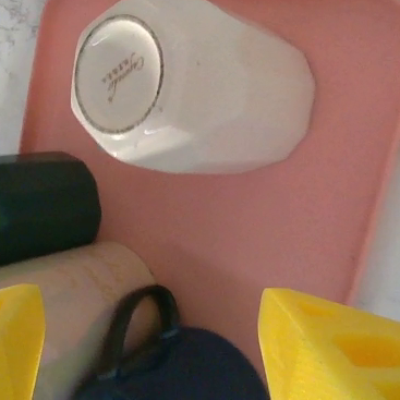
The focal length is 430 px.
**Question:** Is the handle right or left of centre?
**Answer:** left

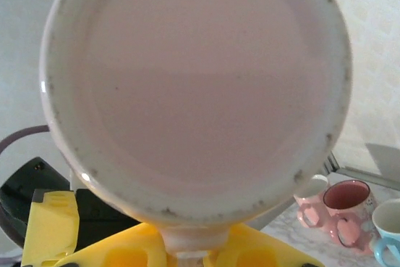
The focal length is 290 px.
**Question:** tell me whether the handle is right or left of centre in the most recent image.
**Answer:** right

